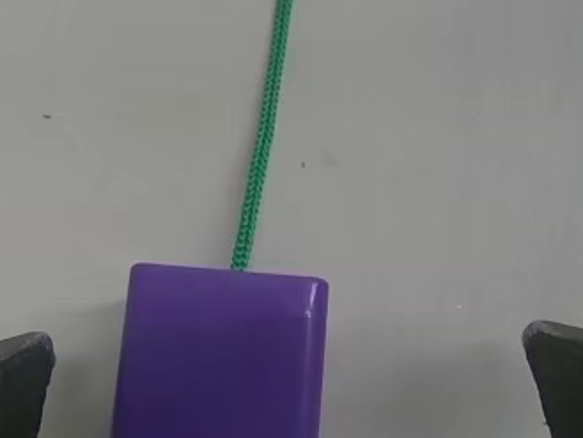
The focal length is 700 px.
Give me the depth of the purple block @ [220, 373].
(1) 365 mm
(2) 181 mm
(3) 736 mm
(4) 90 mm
(4)
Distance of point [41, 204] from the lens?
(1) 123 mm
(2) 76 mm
(1)
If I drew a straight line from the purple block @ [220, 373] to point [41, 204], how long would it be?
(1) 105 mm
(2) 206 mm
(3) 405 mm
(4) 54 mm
(4)
